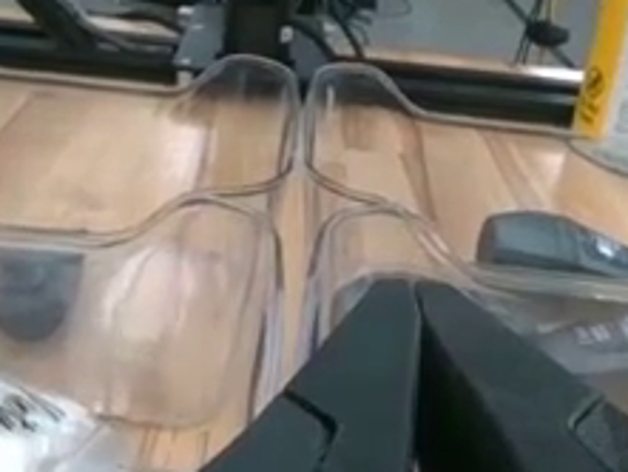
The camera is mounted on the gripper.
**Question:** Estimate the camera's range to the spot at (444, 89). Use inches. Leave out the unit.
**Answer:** 31

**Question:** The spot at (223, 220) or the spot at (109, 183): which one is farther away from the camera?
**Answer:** spot at (109, 183)

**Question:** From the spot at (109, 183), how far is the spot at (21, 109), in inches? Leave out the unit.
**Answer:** 6

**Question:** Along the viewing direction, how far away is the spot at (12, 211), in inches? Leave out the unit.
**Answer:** 21

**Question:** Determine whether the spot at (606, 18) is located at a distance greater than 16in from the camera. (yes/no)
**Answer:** yes

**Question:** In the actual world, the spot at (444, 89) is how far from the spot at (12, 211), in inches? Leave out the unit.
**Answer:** 16

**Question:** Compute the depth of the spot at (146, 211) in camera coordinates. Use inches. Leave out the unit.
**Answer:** 21

